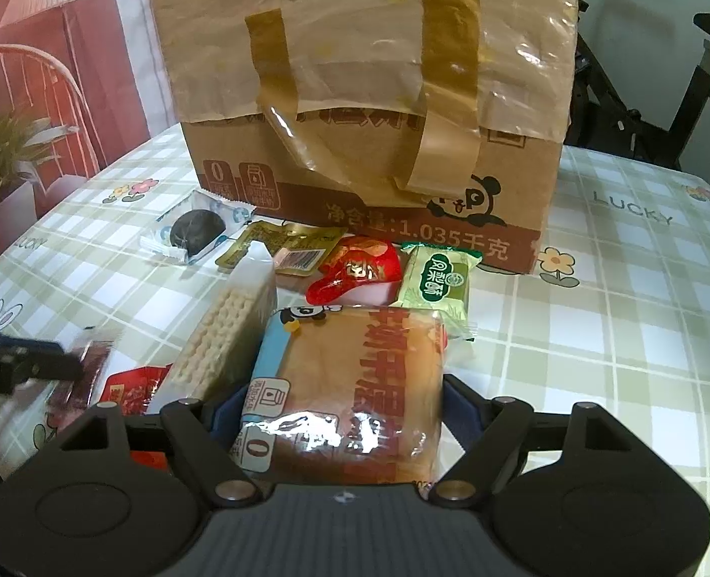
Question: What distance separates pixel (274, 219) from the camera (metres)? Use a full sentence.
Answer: The camera is separated from pixel (274, 219) by 0.295 m.

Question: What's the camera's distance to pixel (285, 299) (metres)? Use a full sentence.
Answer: The camera is separated from pixel (285, 299) by 0.229 m.

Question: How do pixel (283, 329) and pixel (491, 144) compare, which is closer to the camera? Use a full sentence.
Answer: Comparing pixel (283, 329) and pixel (491, 144), the smaller distance from the camera belongs to pixel (283, 329).

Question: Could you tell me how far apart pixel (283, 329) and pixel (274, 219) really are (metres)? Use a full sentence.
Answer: The distance separating pixel (283, 329) and pixel (274, 219) is roughly 0.178 m.

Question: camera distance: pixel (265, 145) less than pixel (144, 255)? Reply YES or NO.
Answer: YES

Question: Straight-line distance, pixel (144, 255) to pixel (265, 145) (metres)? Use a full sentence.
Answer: distance from pixel (144, 255) to pixel (265, 145) is roughly 0.144 m

